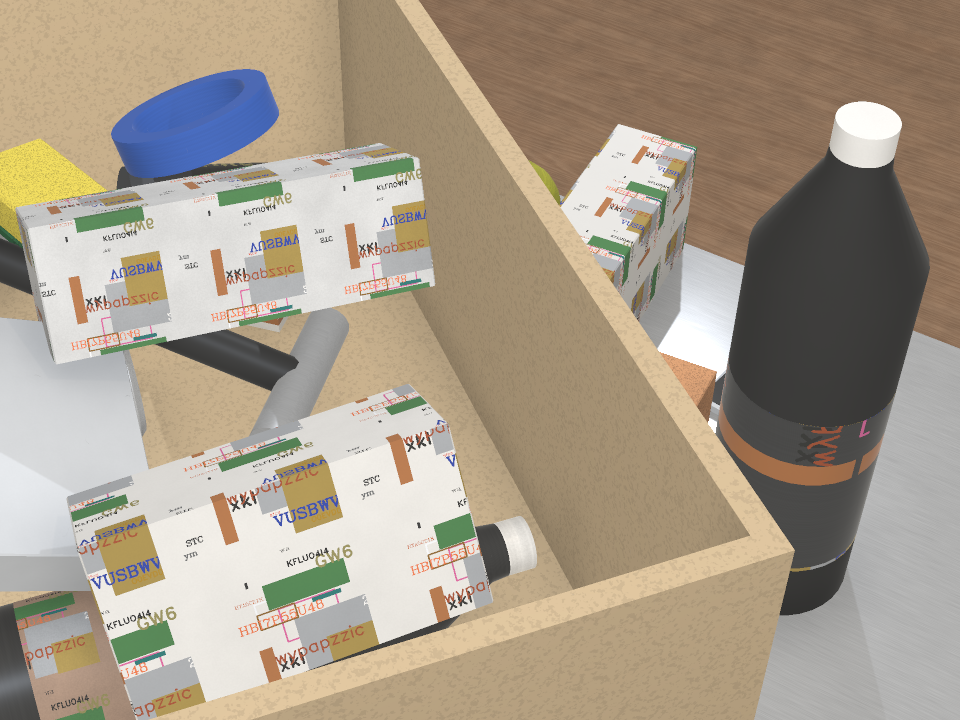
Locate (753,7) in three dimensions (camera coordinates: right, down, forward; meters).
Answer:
(0.536, -0.691, 3.139)

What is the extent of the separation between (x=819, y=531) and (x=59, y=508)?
398 millimetres

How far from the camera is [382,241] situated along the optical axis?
0.85 meters

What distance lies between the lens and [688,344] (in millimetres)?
1077

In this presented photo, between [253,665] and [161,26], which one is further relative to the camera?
[161,26]

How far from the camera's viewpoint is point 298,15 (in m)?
1.10

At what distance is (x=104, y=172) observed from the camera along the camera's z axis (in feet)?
3.68

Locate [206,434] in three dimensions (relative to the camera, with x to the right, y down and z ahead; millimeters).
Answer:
(-172, 47, 1004)

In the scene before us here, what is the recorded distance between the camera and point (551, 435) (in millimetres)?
889

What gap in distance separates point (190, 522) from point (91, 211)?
0.19 meters

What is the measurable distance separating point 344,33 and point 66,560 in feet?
1.59

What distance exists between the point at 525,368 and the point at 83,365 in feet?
0.80

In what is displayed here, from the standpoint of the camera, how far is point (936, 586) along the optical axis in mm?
931

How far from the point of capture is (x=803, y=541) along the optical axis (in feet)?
2.85

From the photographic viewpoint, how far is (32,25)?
1.03 metres

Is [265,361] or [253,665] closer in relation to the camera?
[253,665]

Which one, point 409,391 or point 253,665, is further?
point 409,391

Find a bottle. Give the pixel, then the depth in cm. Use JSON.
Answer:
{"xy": [824, 345], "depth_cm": 76.9}
